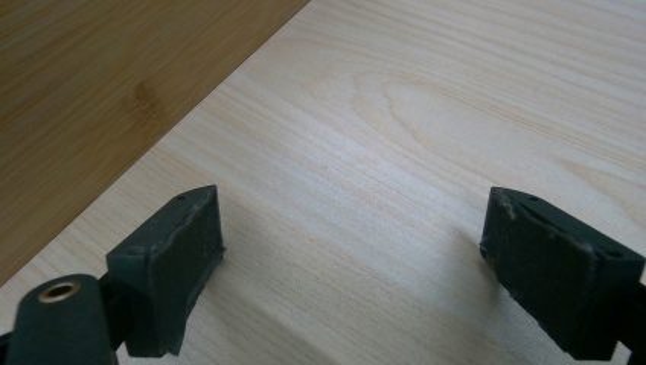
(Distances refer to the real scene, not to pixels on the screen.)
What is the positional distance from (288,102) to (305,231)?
2.15 inches

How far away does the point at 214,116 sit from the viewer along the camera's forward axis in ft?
0.421

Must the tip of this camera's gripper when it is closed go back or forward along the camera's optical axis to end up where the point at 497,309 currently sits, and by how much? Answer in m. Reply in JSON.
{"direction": "back", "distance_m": 0.018}

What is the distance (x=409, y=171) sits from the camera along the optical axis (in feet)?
0.382

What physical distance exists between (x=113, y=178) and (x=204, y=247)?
0.191ft

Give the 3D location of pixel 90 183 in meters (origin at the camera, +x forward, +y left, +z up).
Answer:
(0.107, 0.075, 0.000)

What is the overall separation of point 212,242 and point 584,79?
0.158 meters

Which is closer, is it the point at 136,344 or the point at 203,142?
the point at 136,344

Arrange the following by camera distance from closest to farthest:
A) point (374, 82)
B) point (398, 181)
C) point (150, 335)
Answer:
1. point (150, 335)
2. point (398, 181)
3. point (374, 82)

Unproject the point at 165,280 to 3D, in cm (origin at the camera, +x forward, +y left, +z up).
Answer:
(6.2, 3.0, -1.9)

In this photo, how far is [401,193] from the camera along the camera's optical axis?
0.368 feet

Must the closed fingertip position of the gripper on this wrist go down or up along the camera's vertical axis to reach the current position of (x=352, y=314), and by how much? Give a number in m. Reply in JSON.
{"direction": "down", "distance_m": 0.031}

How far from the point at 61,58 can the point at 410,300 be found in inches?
4.44

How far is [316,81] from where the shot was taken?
0.137 m

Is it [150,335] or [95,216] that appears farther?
[95,216]

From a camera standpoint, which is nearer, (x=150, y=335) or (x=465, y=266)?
(x=150, y=335)

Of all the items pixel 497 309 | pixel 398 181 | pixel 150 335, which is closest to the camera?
pixel 150 335

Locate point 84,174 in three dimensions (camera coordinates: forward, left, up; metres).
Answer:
(0.104, 0.075, 0.003)

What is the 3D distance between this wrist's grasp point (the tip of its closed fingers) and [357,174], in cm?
1.1

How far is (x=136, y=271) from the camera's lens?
0.057 metres

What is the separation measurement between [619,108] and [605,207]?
0.158 feet

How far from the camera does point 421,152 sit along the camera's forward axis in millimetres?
120

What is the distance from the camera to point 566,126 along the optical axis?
12.5cm

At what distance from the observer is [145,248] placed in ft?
0.195

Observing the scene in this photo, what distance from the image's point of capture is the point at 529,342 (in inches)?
3.53

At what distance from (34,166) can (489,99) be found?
15.5 cm

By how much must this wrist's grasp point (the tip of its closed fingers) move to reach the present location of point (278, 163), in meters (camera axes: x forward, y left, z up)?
(0.006, 0.025, 0.013)
